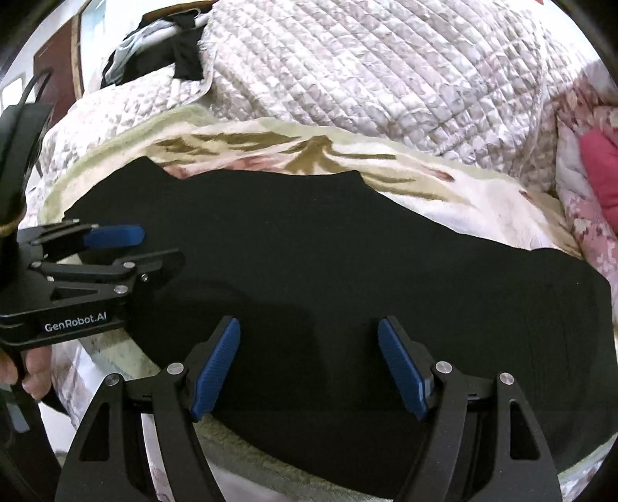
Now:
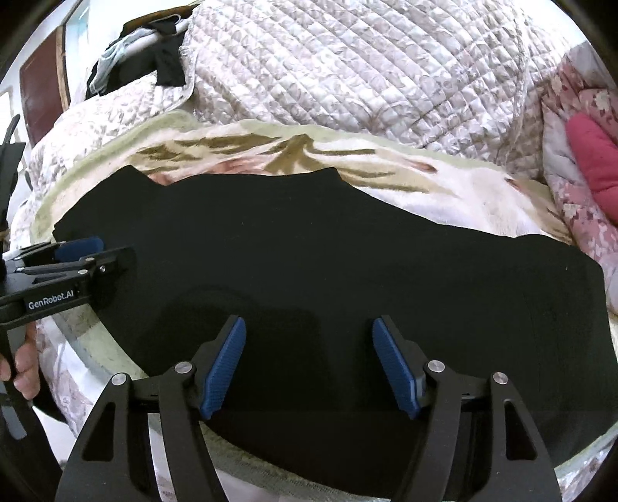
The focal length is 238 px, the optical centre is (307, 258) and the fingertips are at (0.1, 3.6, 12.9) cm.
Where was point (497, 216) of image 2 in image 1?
[512, 228]
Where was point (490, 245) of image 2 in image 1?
[504, 255]
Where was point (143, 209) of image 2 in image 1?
[158, 202]
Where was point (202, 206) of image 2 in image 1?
[223, 201]
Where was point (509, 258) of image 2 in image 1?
[521, 268]
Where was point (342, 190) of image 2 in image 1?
[364, 194]
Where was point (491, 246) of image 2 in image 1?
[505, 257]
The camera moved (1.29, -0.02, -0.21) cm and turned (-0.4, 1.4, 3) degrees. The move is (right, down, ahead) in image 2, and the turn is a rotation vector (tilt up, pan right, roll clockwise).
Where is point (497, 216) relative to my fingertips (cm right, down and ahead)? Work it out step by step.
Same point in image 1: (512, 228)
Lens distortion: too large to triangulate
Estimated depth ~ 20.6 cm
Right of the camera ~ 21.8 cm
Down from the camera ~ -4.9 cm
From the fingertips = (right, down, depth) - fingertips = (21.8, -4.9, 20.6) - (0.1, 3.6, 12.9) = (21.7, -8.5, 7.7) cm
If I closed now, would that point be between the fingertips? no
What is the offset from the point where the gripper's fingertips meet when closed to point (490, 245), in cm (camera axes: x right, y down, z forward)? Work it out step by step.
Same point in image 1: (504, 255)
Lens distortion: too large to triangulate
Estimated depth ~ 14.5 cm
Right of the camera ~ 14.2 cm
Down from the camera ~ -1.1 cm
From the fingertips = (right, down, depth) - fingertips = (14.2, -1.1, 14.5) - (0.1, 3.6, 12.9) = (14.1, -4.7, 1.6) cm
If I closed now, would that point be between the fingertips? no
